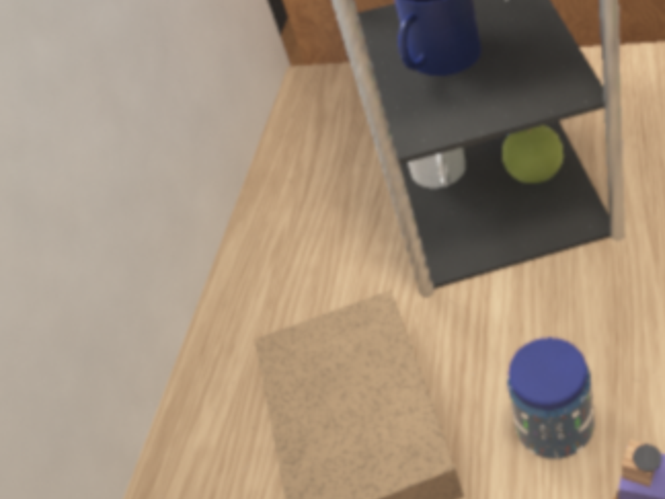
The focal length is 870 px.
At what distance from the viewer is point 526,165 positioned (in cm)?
110.6

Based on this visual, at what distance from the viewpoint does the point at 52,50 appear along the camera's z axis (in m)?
0.905

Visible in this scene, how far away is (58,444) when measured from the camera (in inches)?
35.84

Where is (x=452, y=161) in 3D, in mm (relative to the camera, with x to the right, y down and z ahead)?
(166, -121, 1170)

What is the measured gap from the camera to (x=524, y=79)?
0.969 m

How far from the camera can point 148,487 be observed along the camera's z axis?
1.013 metres

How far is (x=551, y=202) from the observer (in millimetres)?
1121

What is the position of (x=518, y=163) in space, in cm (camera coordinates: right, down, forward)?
(24.5, -11.4, 111.1)

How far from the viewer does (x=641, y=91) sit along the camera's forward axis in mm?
1234

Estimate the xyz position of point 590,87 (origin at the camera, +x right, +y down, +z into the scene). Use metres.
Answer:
(0.289, -0.183, 0.931)

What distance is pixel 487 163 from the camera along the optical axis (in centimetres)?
120.3

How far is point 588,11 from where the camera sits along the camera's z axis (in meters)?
1.421

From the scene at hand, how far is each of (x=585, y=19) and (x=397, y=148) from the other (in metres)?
0.679
